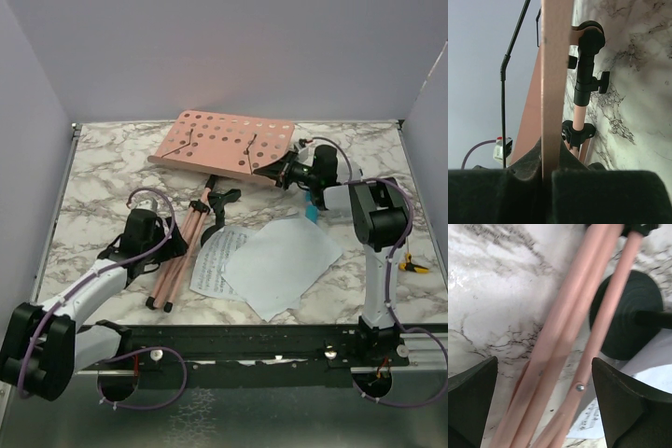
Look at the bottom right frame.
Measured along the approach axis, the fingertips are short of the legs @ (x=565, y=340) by 0.015 metres.
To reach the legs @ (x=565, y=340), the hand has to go right.
